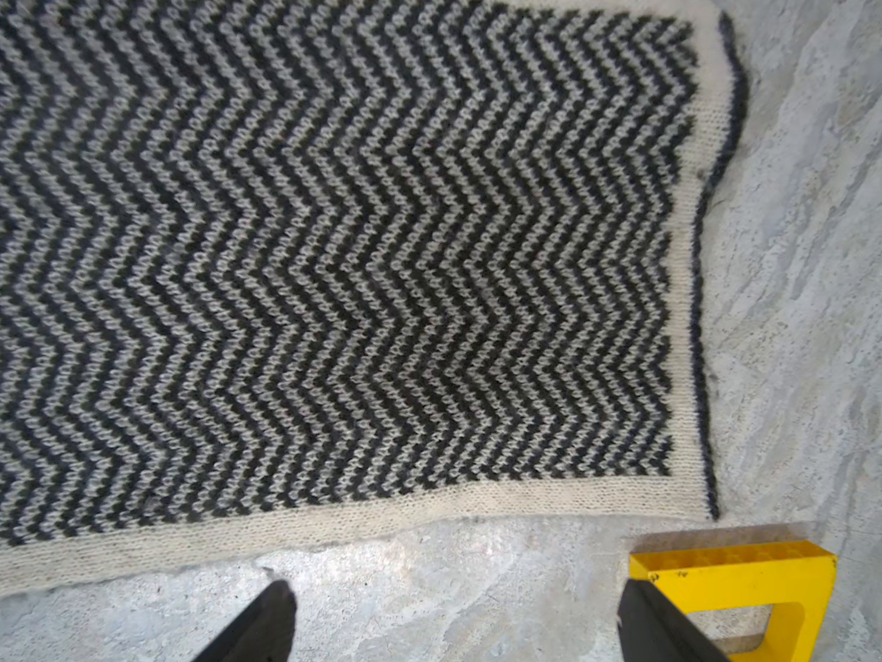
**Question:** Swinging the camera right or left would put the small yellow block at pixel [772, 574] farther from the centre of view. Which is it?
**Answer:** left

**Question:** Suppose this photo were printed on window glass so it reads correctly from indoors. Seen from outdoors, is the small yellow block at pixel [772, 574] to the right or left of the black-and-white houndstooth scarf at pixel [298, 277]?
**Answer:** left

**Question:** Nudging the black-and-white houndstooth scarf at pixel [298, 277] sideways with fingers on its left side in the camera's view: toward the gripper or away from the gripper?
**Answer:** toward the gripper

